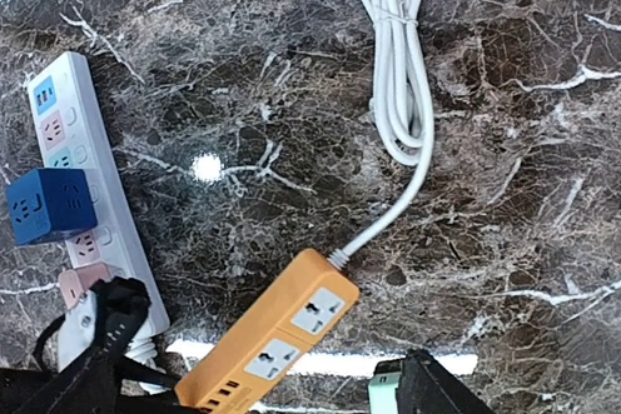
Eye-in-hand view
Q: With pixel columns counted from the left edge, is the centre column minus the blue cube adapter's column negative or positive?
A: Positive
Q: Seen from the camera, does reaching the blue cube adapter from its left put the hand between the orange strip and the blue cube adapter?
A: No
